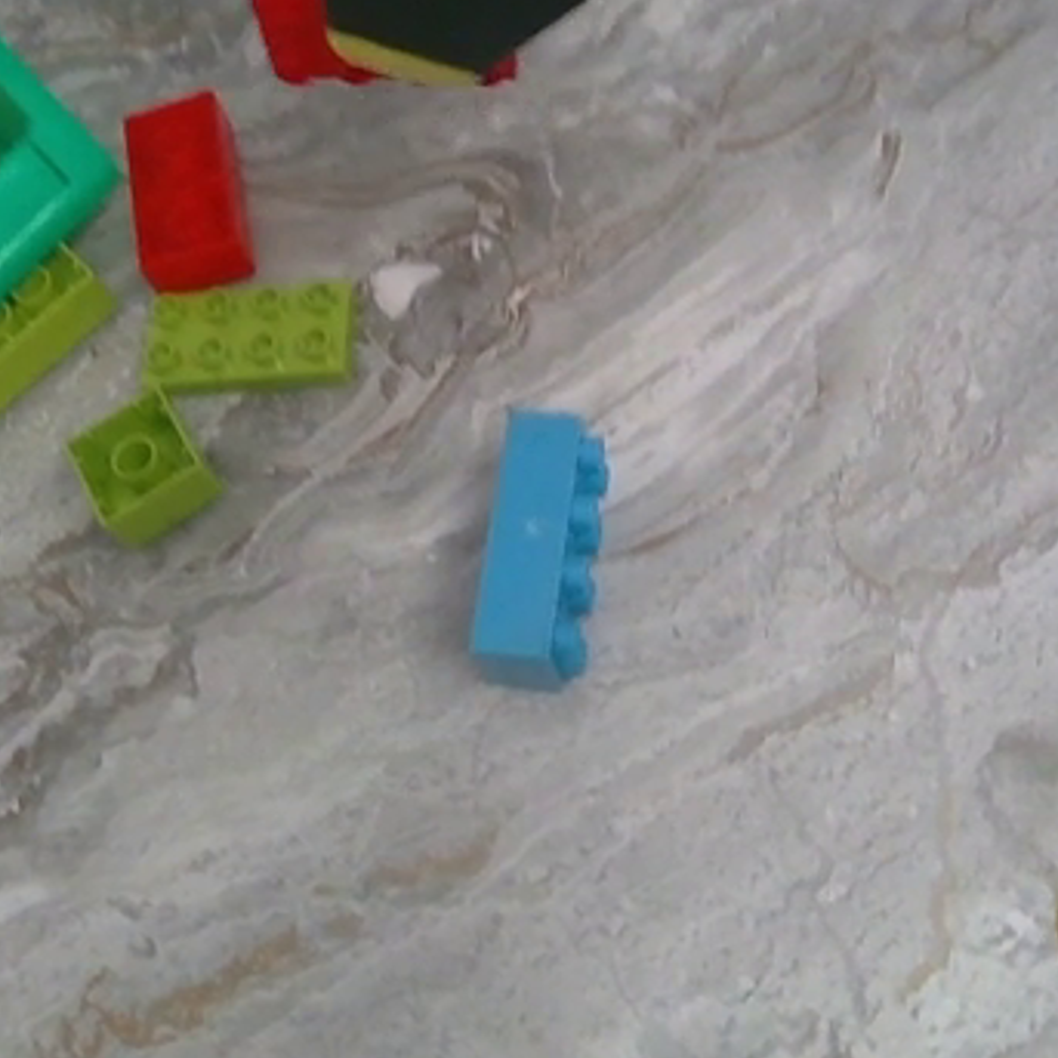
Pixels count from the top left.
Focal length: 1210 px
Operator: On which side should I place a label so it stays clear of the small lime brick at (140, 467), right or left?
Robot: right
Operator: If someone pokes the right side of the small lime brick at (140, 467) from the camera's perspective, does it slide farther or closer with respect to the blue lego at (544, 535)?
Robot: farther
